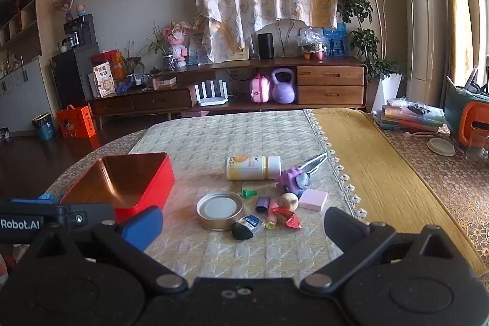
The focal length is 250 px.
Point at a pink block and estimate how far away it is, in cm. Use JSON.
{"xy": [313, 200], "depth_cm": 40.0}
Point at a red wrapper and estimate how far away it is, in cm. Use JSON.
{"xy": [292, 222], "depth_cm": 35.9}
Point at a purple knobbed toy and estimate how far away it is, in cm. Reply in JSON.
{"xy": [294, 180], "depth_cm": 40.8}
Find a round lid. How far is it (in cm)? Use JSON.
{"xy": [441, 146], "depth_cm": 50.8}
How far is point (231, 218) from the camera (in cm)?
36.8
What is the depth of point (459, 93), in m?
0.473
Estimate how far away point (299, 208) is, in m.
0.405
